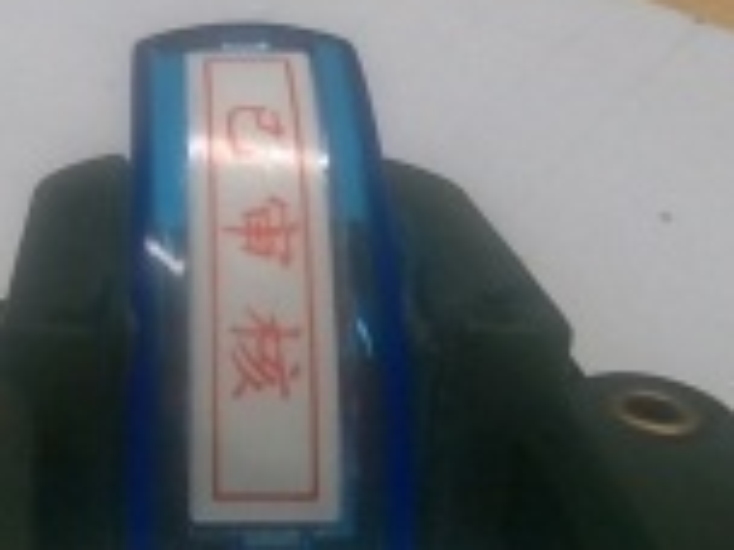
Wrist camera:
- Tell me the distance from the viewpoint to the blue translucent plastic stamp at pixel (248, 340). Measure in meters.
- approximately 0.085 meters
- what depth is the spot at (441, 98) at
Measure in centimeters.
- approximately 35.6 centimeters
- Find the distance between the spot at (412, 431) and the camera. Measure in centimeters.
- approximately 8.5 centimeters
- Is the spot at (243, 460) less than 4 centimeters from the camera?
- no
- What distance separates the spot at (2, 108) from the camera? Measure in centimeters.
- approximately 32.8 centimeters
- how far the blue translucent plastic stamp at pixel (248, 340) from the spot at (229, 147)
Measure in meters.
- approximately 0.018 meters
